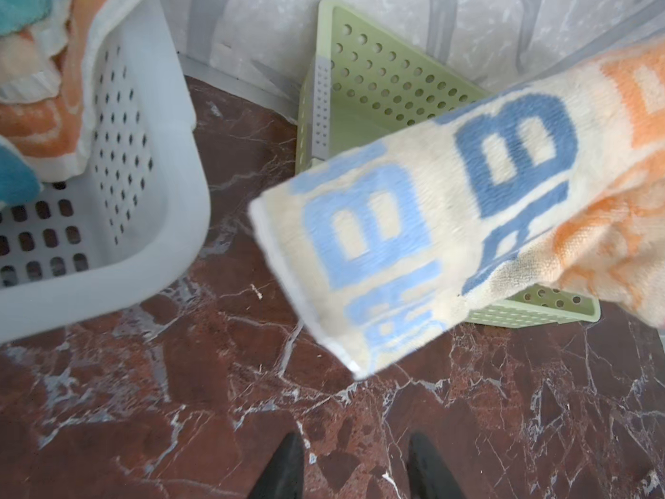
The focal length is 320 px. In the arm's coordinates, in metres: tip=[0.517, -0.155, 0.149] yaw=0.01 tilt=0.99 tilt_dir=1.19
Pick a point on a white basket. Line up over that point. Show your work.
White basket: pixel (138, 180)
Where the gripper would land: (243, 437)
Offset right in the picture ≈ -0.078 m
Offset up in the picture ≈ 0.099 m
Picture right, in the arm's axes = (cos(yaw), sin(yaw)) = (cos(0.01), sin(0.01)) = (1.000, 0.010)
Picture up, in the arm's axes = (-sin(yaw), cos(yaw)) = (-0.010, 1.000)
Move = offset right × picture right + offset up × picture up = -0.078 × (1.000, 0.010) + 0.099 × (-0.010, 1.000) = (-0.079, 0.098) m
Target = tip + move = (0.517, -0.155) + (-0.079, 0.098) = (0.438, -0.057) m
Length of the move = √((-0.079)² + 0.098²) = 0.126 m
Already lined up (within 0.02 m)? 0.126 ≥ 0.02, so no
